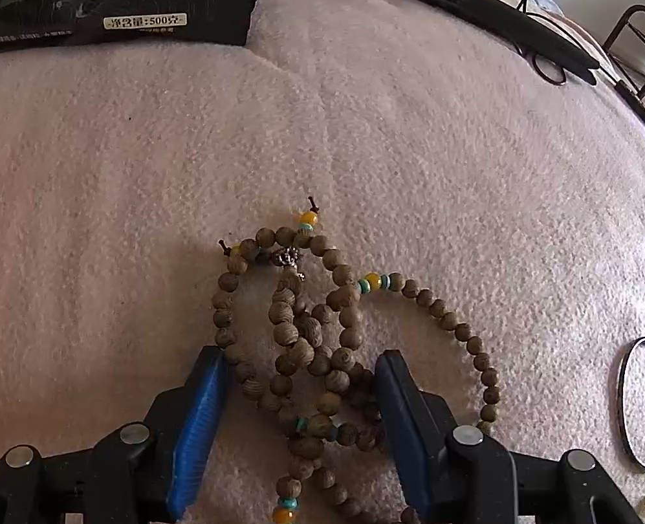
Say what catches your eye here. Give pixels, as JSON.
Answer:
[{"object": "tangled brown wooden bead strand", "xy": [321, 367]}]

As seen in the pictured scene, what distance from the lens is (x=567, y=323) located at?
153 millimetres

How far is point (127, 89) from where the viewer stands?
0.161 meters

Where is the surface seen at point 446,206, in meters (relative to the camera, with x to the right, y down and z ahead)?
(0.054, -0.024, 0.166)

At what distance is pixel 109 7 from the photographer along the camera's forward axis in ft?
0.514

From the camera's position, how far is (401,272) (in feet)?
0.475

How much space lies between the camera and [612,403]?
0.454ft

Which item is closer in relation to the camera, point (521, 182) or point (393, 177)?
point (393, 177)

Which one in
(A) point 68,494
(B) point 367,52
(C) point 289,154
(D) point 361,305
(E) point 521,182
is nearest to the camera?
(A) point 68,494

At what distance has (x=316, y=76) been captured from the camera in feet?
0.629

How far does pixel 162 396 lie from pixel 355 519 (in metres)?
0.066

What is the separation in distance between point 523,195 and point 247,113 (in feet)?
0.461

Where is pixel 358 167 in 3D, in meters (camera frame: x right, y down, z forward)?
(0.015, -0.040, 0.165)

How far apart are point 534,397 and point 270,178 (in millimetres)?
134

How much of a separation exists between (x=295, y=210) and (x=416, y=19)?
0.702 feet

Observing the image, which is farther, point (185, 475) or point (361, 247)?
point (361, 247)

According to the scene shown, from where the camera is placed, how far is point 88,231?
0.408 ft

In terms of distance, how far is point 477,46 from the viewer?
10.25 inches
